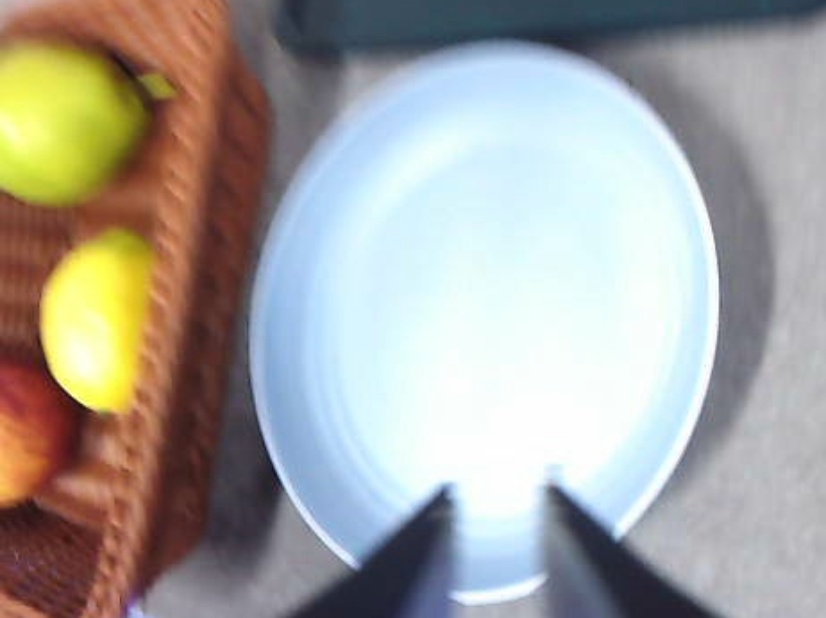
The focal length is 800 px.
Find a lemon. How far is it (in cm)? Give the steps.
Position in the image: (92, 318)
Edges: (80, 402), (110, 228)
Apparent size = sqrt((110 - 80)^2 + (402 - 228)^2) = 177 px
Physical size: about 8.1 cm
Depth = focal length * physical size / apparent size = 800 * 8.1 / 177 = 36.6 cm
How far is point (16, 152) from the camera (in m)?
0.375
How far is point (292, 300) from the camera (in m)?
0.327
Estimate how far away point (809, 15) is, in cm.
25.8
